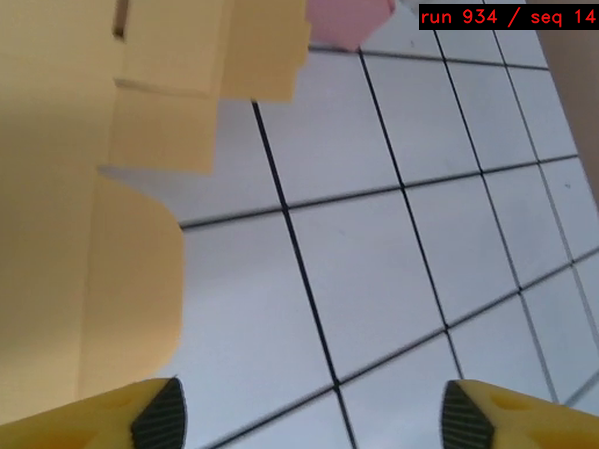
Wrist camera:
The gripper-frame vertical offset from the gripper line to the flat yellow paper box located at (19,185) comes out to 0.8 cm up.
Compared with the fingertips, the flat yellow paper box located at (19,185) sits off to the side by 11.8 cm to the left.
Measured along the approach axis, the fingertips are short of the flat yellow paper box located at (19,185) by 10.4 cm.
